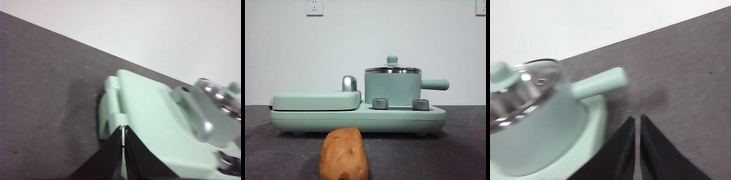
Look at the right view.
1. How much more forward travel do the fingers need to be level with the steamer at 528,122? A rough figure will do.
7 in along the approach axis.
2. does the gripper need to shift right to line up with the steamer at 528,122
No
